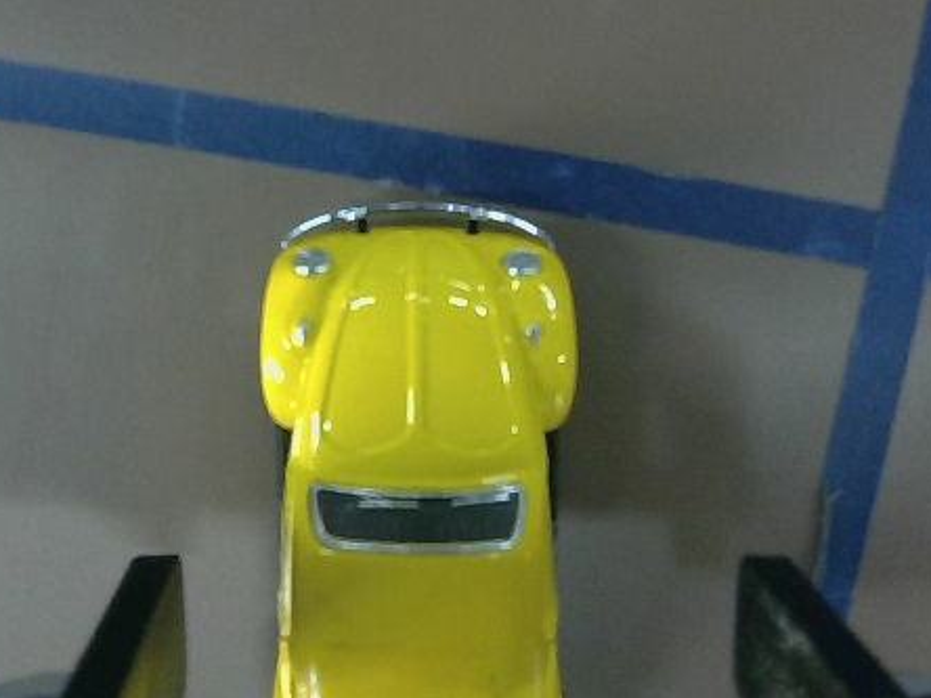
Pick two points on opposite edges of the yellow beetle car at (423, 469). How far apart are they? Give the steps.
Actual size: about 3.7 cm
Opposite edges: (286, 469), (548, 469)
Apparent size = 548 - 286 = 262 px
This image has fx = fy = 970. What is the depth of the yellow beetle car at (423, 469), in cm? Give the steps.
Distance from the camera = focal length * actual size / apparent size = 970 * 3.7 / 262 = 13.7 cm
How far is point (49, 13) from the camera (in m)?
0.163
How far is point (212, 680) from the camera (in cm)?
11.5
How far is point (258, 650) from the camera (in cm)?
17.3
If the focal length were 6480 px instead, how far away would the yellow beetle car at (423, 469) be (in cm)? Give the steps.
Distance from the camera = focal length * actual size / apparent size = 6480 * 3.7 / 262 = 91.5 cm
